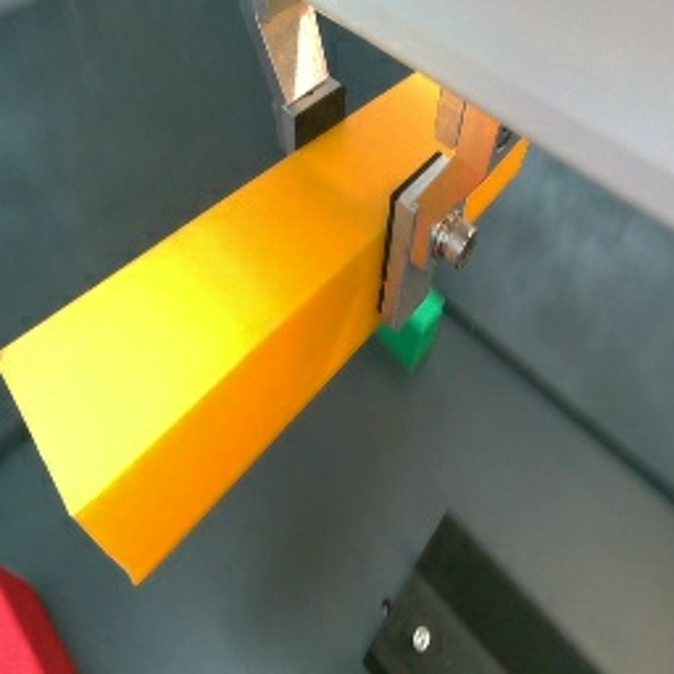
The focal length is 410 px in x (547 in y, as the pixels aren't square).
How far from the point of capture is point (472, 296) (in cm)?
39.3

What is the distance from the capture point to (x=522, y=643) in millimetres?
254

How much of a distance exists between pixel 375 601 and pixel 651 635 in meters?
0.190

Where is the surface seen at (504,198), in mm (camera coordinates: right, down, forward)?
(155, -94, 363)

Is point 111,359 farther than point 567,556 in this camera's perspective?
No

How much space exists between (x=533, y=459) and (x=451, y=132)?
0.922 ft

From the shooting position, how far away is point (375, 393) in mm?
357

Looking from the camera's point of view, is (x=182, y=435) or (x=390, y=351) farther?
(x=390, y=351)

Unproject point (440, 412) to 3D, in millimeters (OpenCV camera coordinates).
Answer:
(96, 46, 353)

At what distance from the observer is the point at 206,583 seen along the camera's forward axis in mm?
281

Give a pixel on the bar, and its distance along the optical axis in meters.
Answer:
(243,296), 0.111 meters

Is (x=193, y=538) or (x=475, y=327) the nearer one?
(x=193, y=538)

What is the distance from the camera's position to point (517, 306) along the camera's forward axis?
1.220 feet

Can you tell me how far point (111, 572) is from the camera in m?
0.280

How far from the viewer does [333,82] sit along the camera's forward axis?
0.491ft

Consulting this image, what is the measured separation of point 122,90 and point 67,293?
135mm

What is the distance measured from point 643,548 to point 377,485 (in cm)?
20.3

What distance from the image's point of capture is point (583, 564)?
0.300 meters
